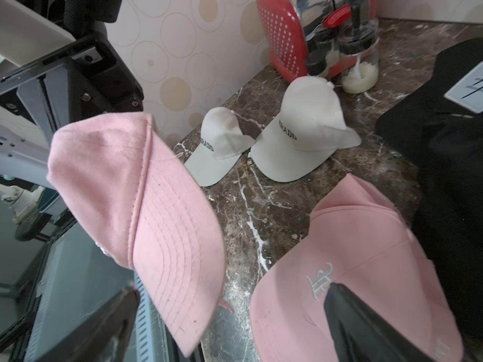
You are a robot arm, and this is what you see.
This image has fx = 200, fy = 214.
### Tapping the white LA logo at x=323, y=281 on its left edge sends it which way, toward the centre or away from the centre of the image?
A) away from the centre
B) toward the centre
A

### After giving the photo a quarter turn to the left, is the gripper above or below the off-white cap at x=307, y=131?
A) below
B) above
A

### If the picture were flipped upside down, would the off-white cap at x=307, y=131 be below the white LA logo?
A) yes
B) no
A

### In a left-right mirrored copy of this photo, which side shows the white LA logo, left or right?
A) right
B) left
B

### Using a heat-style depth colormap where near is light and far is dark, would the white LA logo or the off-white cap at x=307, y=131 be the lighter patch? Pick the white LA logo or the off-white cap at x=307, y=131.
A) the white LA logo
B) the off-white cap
A

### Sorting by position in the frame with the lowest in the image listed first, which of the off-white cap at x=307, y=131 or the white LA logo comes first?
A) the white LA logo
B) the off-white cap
A

